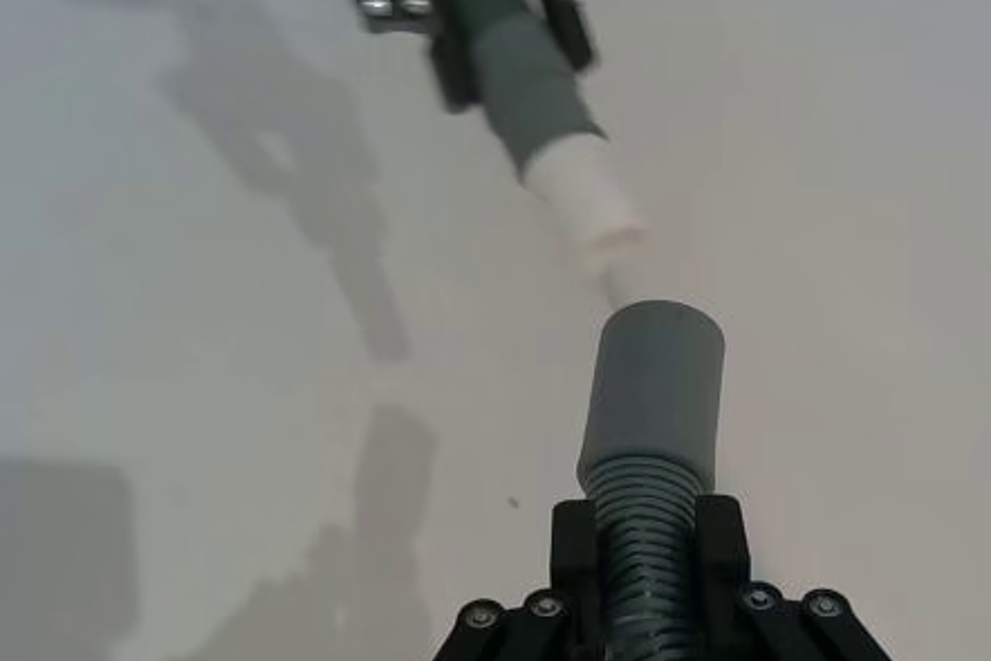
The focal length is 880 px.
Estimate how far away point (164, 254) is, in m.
0.283
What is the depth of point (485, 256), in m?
0.382
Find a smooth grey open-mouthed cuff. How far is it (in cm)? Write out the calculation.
Location: (658, 395)
Endpoints: (592, 389), (719, 399)
Span in pixels = √((719 − 592)² + (399 − 389)²) = 127 px
Actual span ≈ 2.5 cm
Distance from the camera = focal length × actual span / span in pixels = 880 × 2.5 / 127 = 17.3 cm
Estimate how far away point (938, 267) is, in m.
0.396
